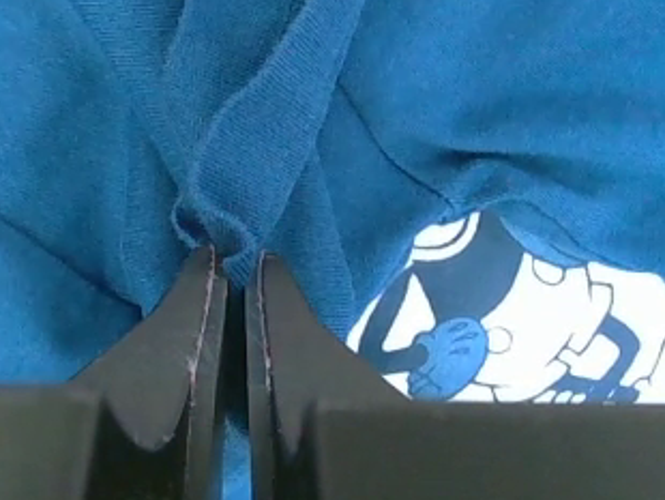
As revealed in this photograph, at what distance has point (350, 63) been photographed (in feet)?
0.595

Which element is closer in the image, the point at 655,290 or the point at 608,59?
the point at 608,59

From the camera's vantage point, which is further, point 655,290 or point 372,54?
point 655,290

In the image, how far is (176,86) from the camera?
15.7 centimetres

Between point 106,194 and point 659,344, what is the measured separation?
0.141 metres

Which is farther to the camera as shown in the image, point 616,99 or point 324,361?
point 616,99

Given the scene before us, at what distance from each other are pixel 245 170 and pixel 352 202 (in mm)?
39

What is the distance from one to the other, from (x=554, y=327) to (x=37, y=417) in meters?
0.189

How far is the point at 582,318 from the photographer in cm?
21.5

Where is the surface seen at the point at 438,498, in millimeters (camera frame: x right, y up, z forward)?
(4, -10, 34)

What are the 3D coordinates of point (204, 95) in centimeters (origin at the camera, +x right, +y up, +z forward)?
(-2.4, 2.9, 15.7)

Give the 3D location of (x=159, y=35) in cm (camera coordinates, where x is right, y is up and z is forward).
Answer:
(-3.4, 4.2, 16.0)

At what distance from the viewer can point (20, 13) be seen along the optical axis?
162 millimetres

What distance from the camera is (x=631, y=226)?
20.3 centimetres

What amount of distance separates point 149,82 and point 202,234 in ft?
0.113

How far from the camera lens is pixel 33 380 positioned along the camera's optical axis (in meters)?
0.172

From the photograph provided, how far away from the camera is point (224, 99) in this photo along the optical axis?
0.515 feet

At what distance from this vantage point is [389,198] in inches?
7.31

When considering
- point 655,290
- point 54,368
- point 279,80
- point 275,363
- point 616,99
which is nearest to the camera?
point 275,363

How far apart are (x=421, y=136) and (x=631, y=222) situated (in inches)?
2.18

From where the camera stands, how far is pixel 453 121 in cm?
18.7

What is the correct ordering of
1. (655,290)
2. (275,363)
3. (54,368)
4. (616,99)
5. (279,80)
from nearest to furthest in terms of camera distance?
(275,363)
(279,80)
(54,368)
(616,99)
(655,290)

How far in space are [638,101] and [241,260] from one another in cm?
10.7
